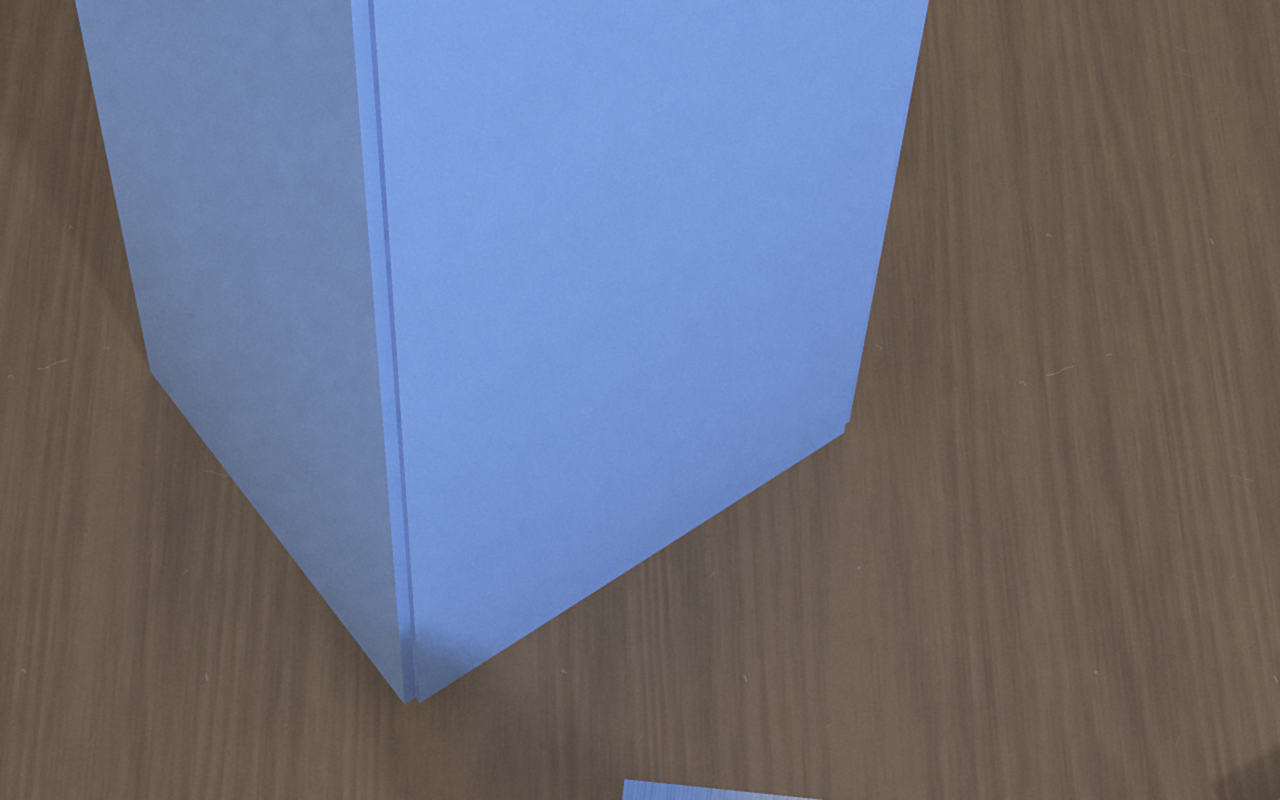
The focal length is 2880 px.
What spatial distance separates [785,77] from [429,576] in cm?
28.0

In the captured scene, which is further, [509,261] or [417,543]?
[417,543]

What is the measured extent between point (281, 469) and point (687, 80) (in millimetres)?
330

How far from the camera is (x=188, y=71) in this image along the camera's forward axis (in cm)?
109.5

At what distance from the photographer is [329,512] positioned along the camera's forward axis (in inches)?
49.80

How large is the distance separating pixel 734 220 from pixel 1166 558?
33.9 cm

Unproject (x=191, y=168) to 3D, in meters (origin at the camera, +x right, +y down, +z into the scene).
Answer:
(-0.181, -0.093, 1.163)

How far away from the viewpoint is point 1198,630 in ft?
4.489

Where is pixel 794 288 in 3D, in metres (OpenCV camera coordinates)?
(0.067, -0.049, 1.259)

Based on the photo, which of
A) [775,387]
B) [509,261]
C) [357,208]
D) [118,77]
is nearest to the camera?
[357,208]

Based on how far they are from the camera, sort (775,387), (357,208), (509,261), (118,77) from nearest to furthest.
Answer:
(357,208)
(509,261)
(118,77)
(775,387)

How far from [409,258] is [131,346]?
1.419 ft

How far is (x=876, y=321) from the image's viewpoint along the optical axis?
1454 mm

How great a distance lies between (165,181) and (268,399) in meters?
0.108

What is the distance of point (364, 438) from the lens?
1154mm

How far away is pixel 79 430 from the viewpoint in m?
1.404

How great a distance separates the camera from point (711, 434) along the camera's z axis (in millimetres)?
1318

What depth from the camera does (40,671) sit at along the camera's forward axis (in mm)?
1335

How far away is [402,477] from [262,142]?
16.6cm

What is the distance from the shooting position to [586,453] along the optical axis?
124.8 cm

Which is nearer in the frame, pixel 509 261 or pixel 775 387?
pixel 509 261

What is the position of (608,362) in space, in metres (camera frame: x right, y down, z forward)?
(-0.013, -0.016, 1.197)
